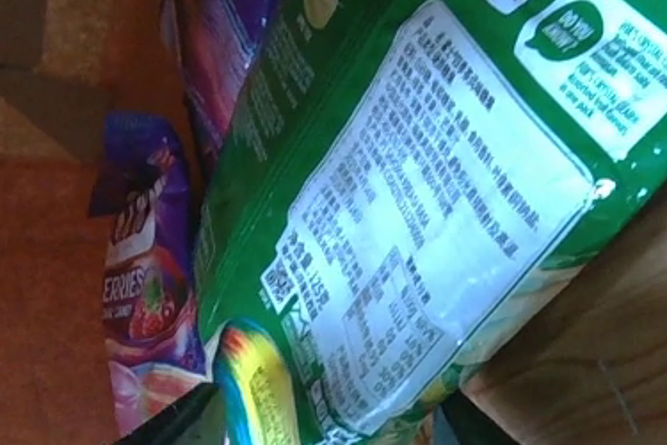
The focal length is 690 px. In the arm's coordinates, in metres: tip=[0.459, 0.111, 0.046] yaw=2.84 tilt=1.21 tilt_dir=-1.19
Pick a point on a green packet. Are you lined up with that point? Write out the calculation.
Green packet: pixel (493, 66)
Spot straight below the gripper: (326, 403)
Error right in the picture ≈ 0.045 m
Error up in the picture ≈ 0.061 m
Picture right, in the arm's axes = (cos(yaw), sin(yaw)) = (cos(2.84), sin(2.84)) = (-0.955, 0.297)
Picture up, in the arm's axes = (-sin(yaw), cos(yaw)) = (-0.297, -0.955)
Move = error right * picture right + error up * picture up = 0.045 * (-0.955, 0.297) + 0.061 * (-0.297, -0.955) = (-0.061, -0.045) m
Goal = tip + move = (0.459, 0.111) + (-0.061, -0.045) = (0.398, 0.066) m
Distance to move = sqrt((-0.061)^2 + (-0.045)^2) = 0.076 m
Lined up (within 0.02 m)? 0.076 >= 0.02, so no
